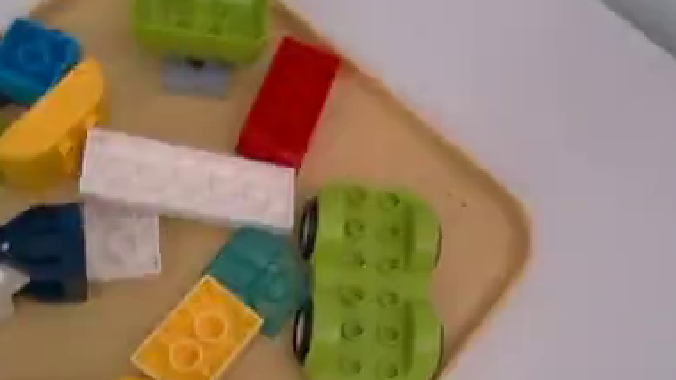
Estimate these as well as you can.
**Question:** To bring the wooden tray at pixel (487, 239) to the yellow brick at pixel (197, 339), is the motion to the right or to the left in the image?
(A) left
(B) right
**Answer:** A

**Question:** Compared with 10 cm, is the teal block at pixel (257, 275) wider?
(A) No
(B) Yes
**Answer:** A

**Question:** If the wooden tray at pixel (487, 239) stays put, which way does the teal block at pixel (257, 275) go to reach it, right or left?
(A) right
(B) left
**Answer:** A

